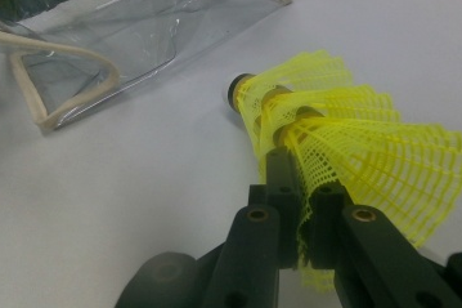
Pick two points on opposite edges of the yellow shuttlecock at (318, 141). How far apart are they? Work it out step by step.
Actual span: about 12.9 cm
Edges: (232, 89), (443, 218)
Span in the image = sqrt((443 - 232)^2 + (218 - 89)^2) = 247 px
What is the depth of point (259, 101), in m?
0.147
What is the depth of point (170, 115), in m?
0.202
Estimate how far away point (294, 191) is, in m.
0.076
